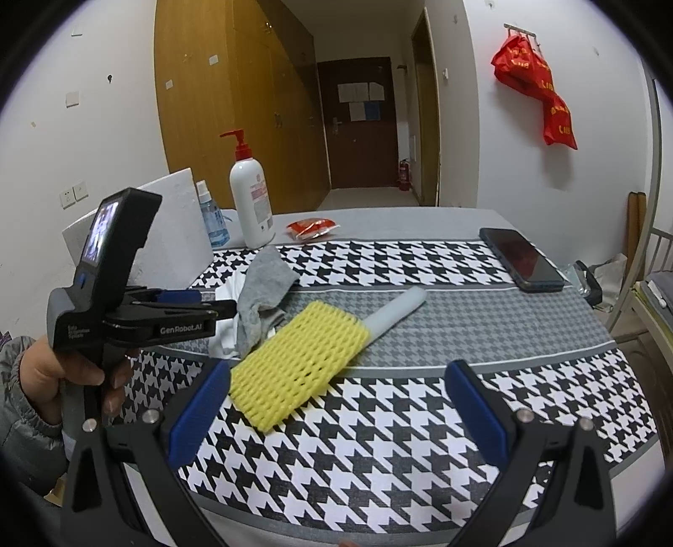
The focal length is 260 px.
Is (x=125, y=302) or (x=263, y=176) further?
(x=263, y=176)

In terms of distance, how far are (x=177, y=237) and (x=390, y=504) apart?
374 millimetres

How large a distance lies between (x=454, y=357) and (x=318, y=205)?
10.039ft

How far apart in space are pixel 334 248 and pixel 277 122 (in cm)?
186.3

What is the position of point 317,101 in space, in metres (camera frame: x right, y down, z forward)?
(-0.266, -2.496, 2.826)

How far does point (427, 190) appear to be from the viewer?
8.382 ft

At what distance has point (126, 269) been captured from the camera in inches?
4.80

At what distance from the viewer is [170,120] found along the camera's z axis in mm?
1124

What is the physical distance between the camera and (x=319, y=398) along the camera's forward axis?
7.00 inches

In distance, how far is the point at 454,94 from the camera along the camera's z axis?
3.653ft

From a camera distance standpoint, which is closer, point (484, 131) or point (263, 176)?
point (263, 176)

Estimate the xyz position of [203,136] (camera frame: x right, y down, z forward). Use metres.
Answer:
(-0.798, -0.895, 1.197)

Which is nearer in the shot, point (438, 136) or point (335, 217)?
point (335, 217)

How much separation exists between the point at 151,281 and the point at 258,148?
1.516 meters

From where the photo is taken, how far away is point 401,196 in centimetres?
316.4

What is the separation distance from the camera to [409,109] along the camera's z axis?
2726 millimetres

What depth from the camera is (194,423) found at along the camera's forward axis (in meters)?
0.071
